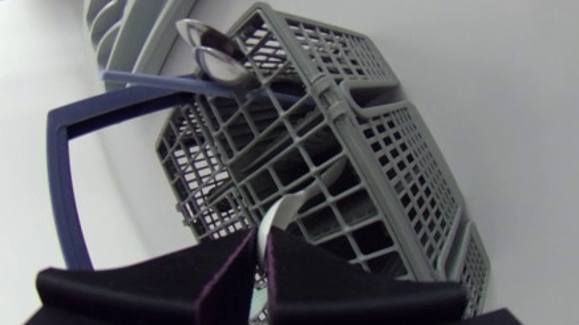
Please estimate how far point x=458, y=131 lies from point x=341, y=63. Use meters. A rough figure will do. 0.10 meters
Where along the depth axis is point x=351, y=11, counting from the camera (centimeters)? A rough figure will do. 22 centimeters
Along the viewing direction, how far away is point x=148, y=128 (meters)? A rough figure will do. 0.48 meters
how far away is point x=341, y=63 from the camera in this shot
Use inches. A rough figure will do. 6 inches
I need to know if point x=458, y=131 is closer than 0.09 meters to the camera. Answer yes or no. No
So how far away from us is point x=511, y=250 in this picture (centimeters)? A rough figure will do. 18 centimeters
